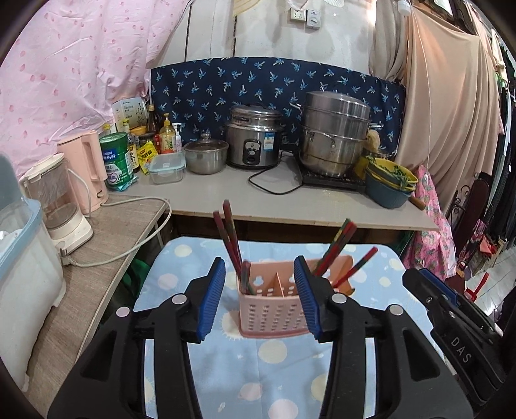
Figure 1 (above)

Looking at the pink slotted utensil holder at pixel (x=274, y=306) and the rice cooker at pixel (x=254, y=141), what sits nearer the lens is the pink slotted utensil holder.
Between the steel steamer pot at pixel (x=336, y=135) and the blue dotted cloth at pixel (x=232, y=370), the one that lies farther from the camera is the steel steamer pot.
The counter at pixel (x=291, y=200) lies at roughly 65.6 centimetres from the camera.
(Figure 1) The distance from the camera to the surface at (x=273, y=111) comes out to 74.0 centimetres.
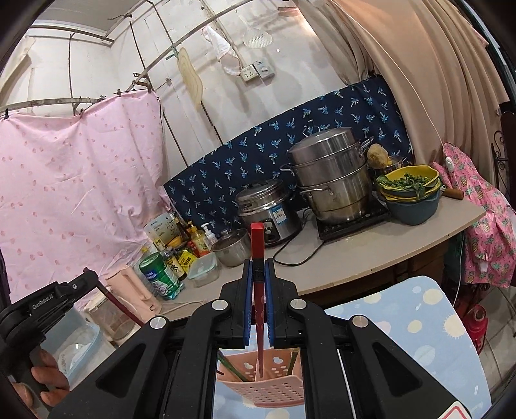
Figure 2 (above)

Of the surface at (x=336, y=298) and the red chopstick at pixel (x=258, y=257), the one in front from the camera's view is the red chopstick at pixel (x=258, y=257).
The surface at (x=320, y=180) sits 64.1 centimetres from the camera.
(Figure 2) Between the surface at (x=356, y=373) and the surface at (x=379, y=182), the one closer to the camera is the surface at (x=356, y=373).
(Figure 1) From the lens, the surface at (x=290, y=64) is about 78.4 centimetres away.
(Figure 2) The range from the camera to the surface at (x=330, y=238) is 70.5 centimetres.
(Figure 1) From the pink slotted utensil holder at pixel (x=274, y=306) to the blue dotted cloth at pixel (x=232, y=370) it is 15.1 centimetres.
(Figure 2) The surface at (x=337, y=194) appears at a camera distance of 63.2 centimetres.
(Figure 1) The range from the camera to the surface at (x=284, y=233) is 65.5 centimetres.
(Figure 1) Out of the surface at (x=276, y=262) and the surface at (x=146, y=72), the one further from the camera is the surface at (x=146, y=72).
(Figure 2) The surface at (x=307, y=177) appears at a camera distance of 66.9 centimetres.
